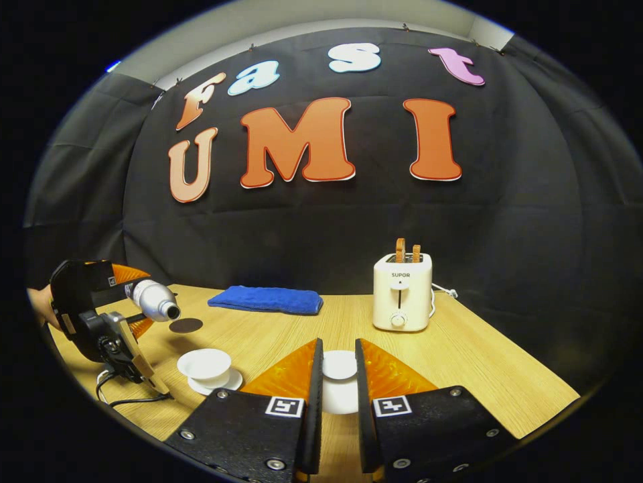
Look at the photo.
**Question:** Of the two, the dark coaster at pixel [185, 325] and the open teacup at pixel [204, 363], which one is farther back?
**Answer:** The dark coaster.

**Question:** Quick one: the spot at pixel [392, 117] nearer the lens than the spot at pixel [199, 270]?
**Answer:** Yes.

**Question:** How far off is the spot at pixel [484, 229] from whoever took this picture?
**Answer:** 49.5 centimetres.

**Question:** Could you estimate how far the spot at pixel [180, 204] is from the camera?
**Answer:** 74.6 centimetres.

